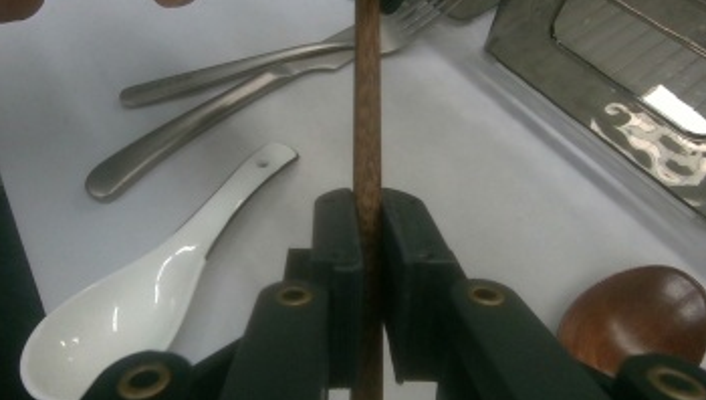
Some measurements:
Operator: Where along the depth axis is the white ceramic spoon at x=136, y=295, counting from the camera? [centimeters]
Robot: Approximately 15.8 cm.
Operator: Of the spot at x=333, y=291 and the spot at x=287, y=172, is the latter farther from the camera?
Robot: Yes.
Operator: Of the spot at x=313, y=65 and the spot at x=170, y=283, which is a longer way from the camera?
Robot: The spot at x=313, y=65.
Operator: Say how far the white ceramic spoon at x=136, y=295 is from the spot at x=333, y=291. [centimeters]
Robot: Approximately 12.1 cm.
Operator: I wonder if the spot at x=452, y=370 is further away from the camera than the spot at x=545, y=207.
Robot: No.
